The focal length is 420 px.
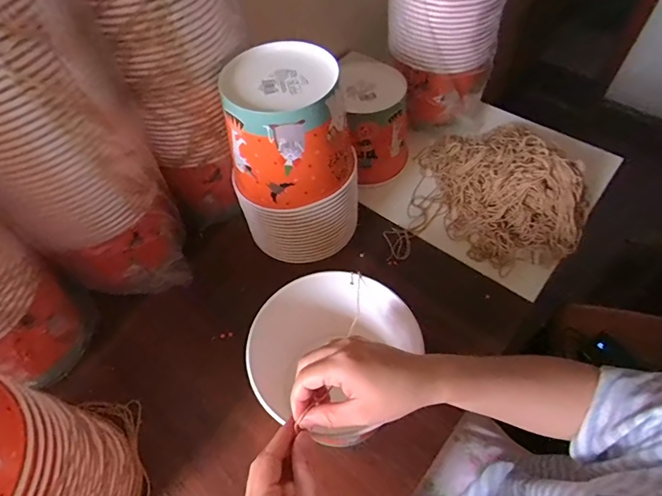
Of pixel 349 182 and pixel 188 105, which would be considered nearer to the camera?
pixel 188 105

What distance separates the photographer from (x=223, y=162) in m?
0.57

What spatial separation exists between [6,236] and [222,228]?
318 millimetres

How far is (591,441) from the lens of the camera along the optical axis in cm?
36.6

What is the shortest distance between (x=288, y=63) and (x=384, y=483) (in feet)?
1.58

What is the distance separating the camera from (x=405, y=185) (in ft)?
2.33

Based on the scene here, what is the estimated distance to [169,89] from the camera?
459 mm

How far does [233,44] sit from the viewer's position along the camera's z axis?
0.49 meters

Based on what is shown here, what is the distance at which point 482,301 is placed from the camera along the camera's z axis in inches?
23.29

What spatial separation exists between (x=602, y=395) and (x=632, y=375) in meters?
0.03

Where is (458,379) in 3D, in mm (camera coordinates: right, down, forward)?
(103, 107, 340)

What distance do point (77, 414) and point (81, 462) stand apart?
0.182ft

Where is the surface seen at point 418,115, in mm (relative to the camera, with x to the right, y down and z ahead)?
(152, -232, 731)

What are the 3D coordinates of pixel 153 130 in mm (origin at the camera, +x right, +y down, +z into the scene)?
(-211, -139, 499)

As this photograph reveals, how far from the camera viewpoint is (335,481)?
0.45m

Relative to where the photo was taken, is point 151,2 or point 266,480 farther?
point 151,2

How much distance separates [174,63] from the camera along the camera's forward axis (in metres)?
0.44

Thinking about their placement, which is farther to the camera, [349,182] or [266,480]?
[349,182]

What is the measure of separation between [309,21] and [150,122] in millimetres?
457

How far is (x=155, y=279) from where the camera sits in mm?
588

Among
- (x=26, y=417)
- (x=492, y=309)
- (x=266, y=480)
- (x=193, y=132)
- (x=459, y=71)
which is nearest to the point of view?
(x=266, y=480)

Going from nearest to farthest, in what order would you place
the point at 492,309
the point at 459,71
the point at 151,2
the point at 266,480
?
the point at 266,480 < the point at 151,2 < the point at 492,309 < the point at 459,71

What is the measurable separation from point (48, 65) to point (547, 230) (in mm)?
618
